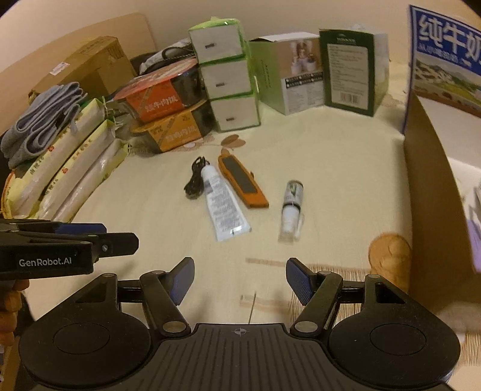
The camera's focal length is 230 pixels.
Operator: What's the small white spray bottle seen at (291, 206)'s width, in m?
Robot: 0.025m.
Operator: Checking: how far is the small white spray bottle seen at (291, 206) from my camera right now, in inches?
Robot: 10.9in.
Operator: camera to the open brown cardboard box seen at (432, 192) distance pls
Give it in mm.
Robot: 171mm.
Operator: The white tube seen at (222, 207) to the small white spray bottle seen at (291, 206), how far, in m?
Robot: 0.097m.
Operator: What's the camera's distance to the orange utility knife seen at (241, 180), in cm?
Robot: 33.5cm.
